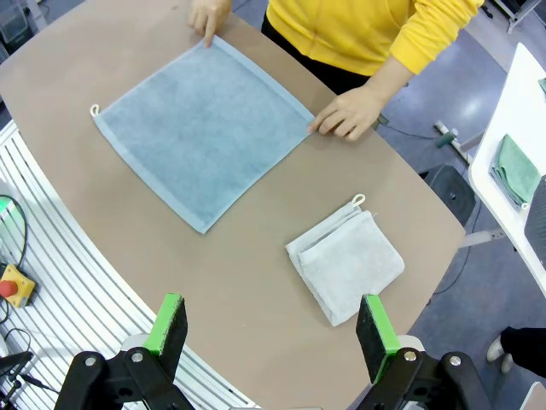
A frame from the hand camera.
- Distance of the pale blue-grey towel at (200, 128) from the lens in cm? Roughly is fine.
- 59 centimeters
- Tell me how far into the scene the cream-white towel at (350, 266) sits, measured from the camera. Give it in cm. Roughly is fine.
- 56 centimeters
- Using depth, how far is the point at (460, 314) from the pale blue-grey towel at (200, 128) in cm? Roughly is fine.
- 180 centimeters
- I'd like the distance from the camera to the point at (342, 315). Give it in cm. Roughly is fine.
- 53 centimeters
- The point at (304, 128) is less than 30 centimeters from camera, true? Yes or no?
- no
